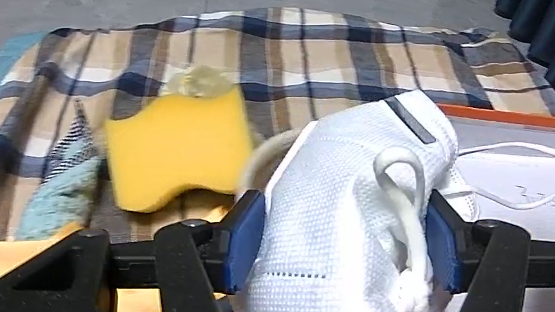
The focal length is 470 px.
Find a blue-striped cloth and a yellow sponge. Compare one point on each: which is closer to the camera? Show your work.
Blue-striped cloth: pixel (59, 199), depth: about 23.6 cm
Yellow sponge: pixel (176, 152), depth: about 27.2 cm
Compare the depths: 23.6 < 27.2
Closer to the camera: blue-striped cloth
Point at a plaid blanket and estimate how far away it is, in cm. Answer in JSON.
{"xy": [280, 54], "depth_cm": 43.4}
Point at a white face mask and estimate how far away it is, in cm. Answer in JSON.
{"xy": [344, 199], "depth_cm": 11.9}
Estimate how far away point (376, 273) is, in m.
0.11
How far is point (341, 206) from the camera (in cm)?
11.7
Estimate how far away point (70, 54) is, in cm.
36.3
